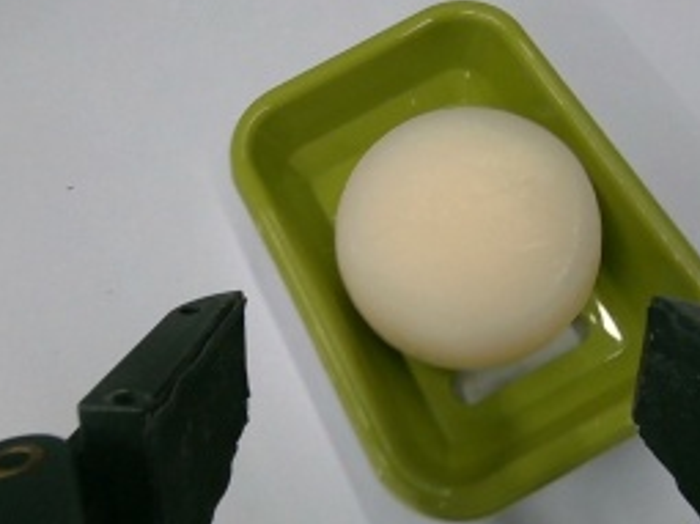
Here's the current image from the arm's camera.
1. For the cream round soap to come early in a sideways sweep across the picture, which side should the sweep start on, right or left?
Right.
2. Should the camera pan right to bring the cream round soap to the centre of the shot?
Yes.
